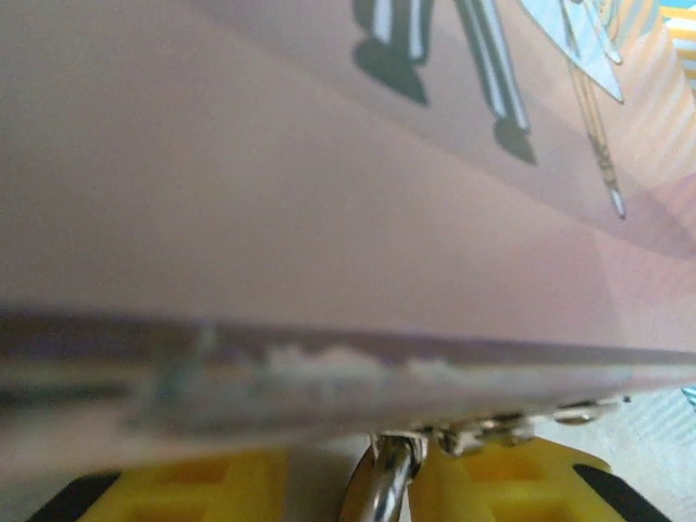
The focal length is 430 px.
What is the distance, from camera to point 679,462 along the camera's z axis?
27.5 centimetres

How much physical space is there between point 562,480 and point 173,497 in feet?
0.178

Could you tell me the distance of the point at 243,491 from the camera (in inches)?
2.28

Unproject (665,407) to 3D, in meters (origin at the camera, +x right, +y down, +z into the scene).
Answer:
(0.220, 0.099, 0.288)

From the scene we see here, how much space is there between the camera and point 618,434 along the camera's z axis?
22.9 cm

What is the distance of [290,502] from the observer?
0.100 meters

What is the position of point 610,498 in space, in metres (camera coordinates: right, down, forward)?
(0.036, 0.031, 0.056)

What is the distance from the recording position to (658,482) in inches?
9.68

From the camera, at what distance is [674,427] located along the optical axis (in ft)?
0.950

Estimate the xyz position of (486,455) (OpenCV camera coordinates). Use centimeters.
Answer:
(2.4, 3.2, 7.1)

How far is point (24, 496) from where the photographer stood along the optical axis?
0.072 metres

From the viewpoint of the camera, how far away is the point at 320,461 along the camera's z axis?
108 mm

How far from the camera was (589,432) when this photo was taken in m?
0.209
